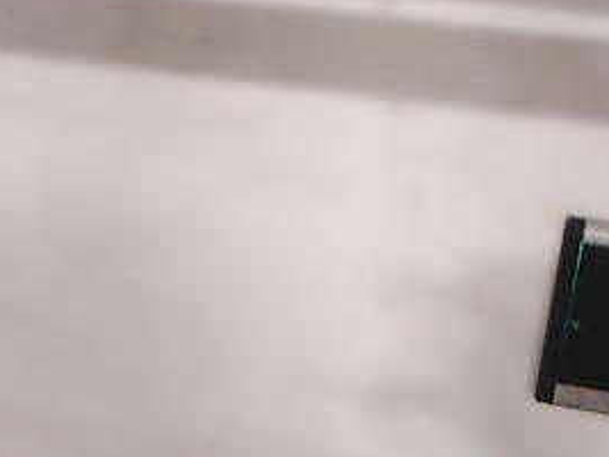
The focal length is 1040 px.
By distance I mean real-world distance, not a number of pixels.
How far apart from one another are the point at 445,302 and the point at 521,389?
56 millimetres

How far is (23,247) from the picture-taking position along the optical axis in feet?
1.551

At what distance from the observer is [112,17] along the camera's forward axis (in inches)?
15.61

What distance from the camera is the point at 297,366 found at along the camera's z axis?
1.570 ft

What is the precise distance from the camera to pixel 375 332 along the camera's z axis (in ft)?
1.500

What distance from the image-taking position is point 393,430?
0.487 m

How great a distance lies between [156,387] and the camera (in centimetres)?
50.4

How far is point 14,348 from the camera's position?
1.672 feet

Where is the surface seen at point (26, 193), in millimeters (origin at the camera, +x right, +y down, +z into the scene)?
(-119, -16, 455)

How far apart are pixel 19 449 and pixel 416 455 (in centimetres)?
20.6

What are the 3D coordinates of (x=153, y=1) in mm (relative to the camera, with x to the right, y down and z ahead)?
(-56, -85, 388)

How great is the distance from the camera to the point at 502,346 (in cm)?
44.8

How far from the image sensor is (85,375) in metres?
0.510

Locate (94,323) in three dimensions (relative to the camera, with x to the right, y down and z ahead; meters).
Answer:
(-0.096, 0.043, 0.489)

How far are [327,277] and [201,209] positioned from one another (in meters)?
0.061
